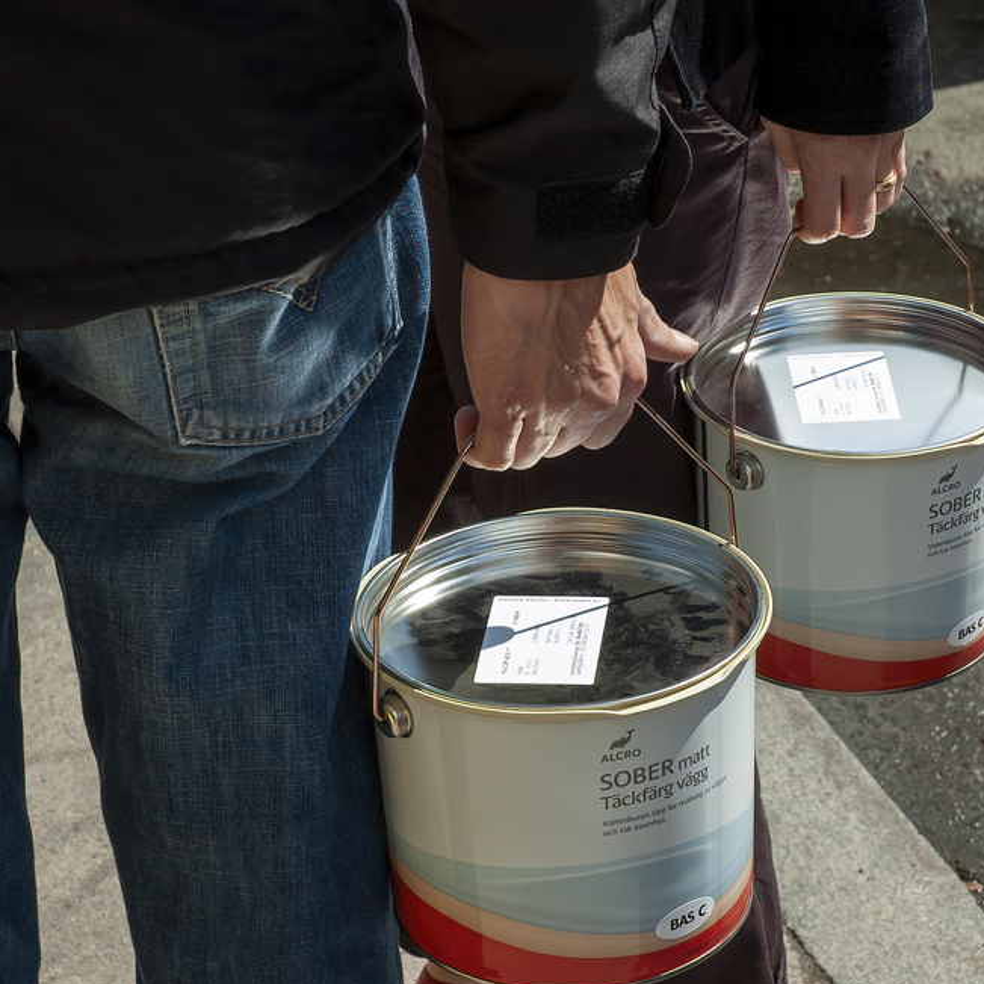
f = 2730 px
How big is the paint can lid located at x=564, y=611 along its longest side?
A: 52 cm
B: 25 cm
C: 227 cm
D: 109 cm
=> B
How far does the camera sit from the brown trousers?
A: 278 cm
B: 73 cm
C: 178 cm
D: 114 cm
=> C
